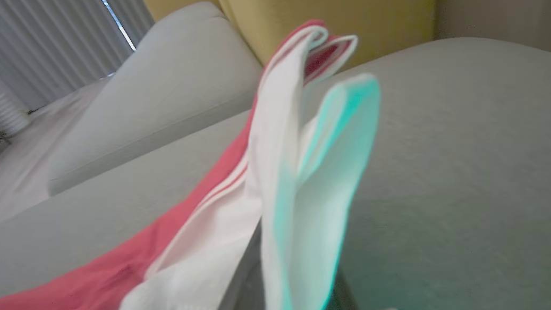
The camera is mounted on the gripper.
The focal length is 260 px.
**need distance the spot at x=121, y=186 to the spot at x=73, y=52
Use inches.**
150.8

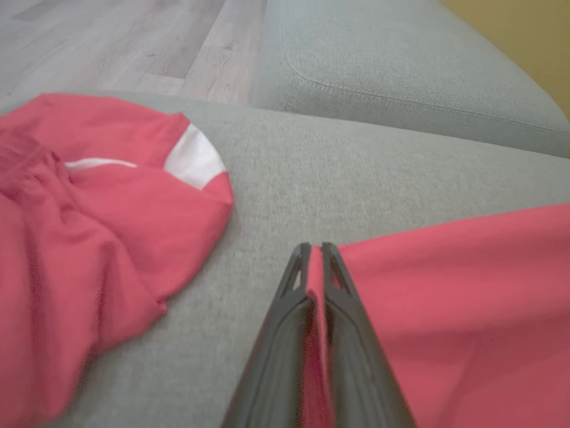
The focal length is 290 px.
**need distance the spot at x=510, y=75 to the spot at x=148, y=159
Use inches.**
24.1

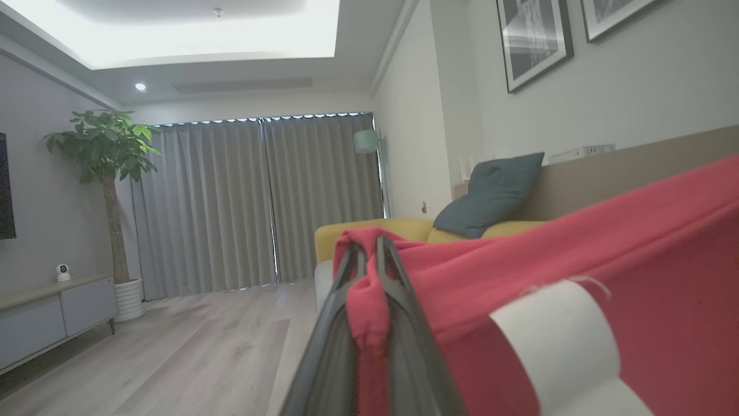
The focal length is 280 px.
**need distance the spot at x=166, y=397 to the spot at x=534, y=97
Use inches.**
93.1

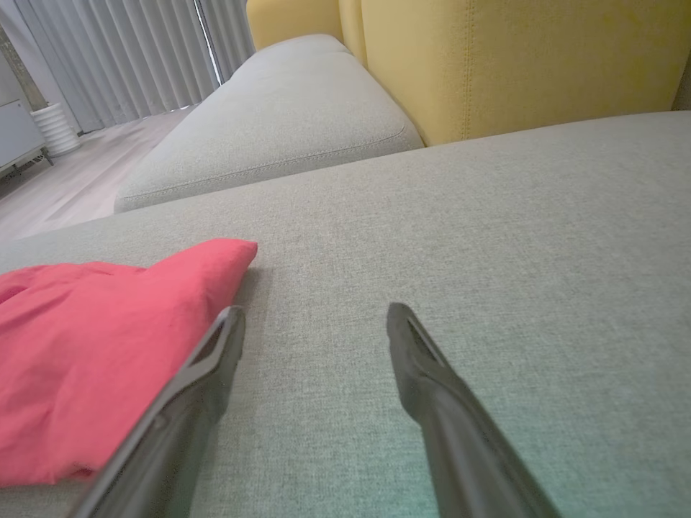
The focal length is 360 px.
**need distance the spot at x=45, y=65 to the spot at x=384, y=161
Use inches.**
171.4

